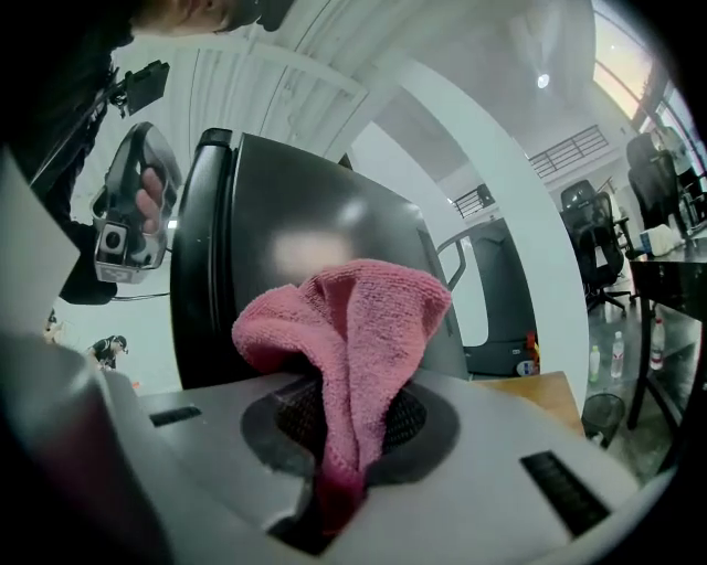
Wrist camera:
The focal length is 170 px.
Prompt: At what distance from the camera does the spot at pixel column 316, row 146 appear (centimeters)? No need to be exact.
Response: approx. 157 cm

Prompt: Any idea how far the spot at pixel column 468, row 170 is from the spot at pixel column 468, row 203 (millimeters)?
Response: approx. 1215 mm

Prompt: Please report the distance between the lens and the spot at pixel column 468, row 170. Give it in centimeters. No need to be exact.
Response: approx. 459 cm

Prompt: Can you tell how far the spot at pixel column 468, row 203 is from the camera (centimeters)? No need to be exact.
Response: approx. 517 cm

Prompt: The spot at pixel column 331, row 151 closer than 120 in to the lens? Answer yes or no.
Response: yes

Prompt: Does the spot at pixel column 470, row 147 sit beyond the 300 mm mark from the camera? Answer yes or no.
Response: yes

